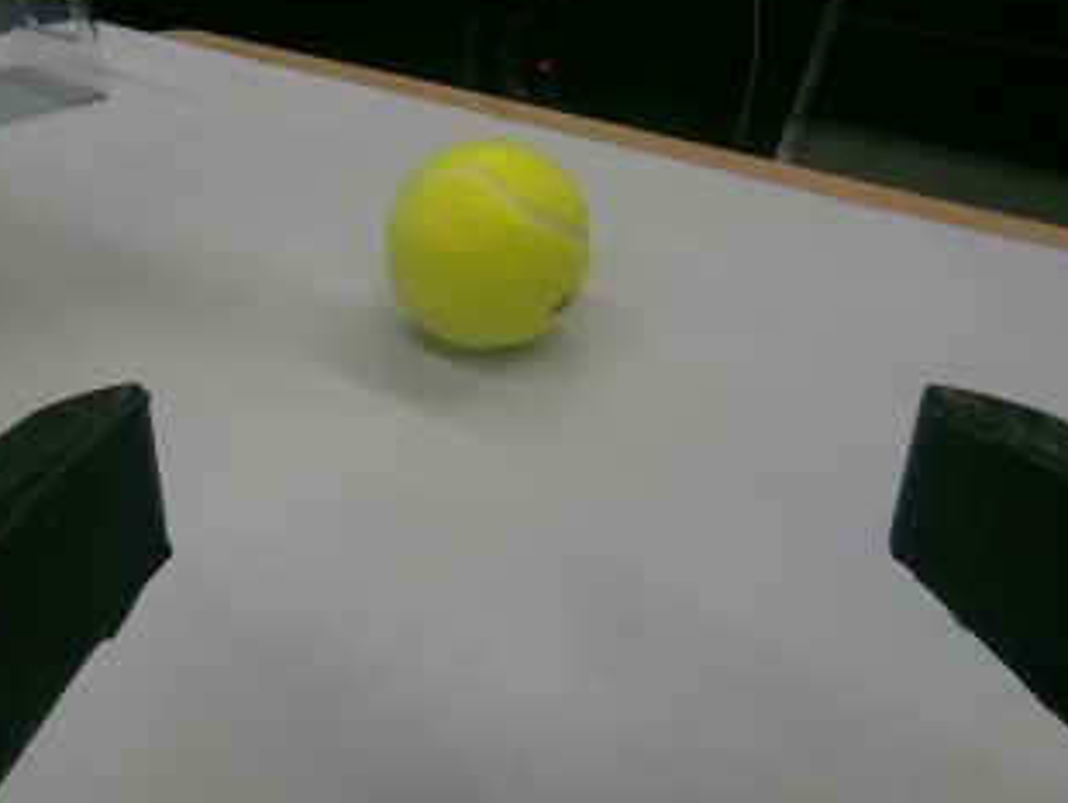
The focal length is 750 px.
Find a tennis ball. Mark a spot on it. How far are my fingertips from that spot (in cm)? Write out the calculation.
Where the fingertips would meet: at (523, 432), depth ≈ 11.2 cm
Tennis ball: at (487, 242), depth ≈ 21.4 cm
Forward = object depth − fingertip depth = 21.4 − 11.2 = 10.2 cm
Right of the fingertips ≈ -0.2 cm
Down from the fingertips ≈ -4.8 cm
Distance = √(forward² + right² + down²) = √(10.2² + (-0.2)² + (-4.8)²) = 11.3 cm
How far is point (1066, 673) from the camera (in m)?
0.072
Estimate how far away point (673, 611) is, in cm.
17.5
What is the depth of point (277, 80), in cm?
49.4
